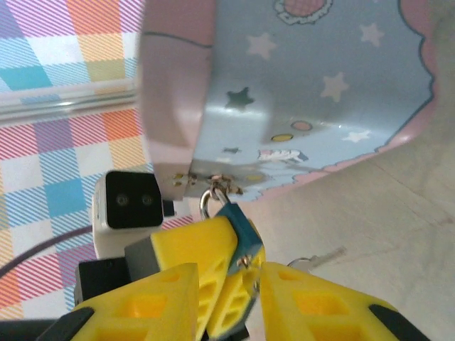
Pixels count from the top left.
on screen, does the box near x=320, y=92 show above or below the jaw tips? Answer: above
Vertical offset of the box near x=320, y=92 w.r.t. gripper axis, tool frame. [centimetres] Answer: up by 6
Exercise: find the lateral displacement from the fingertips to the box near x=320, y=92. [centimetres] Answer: right by 2
